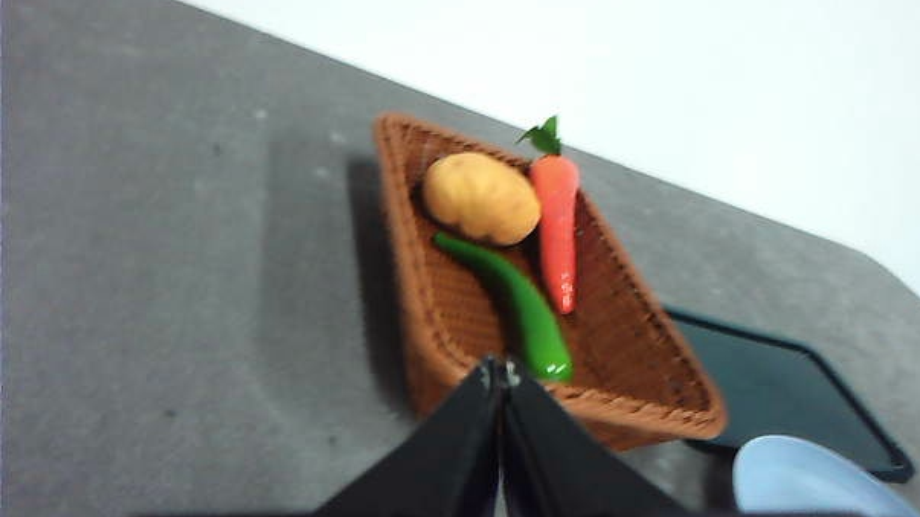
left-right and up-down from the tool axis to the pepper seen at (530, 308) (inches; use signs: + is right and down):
(0.8, 4.8)
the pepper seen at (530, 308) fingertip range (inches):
11.9
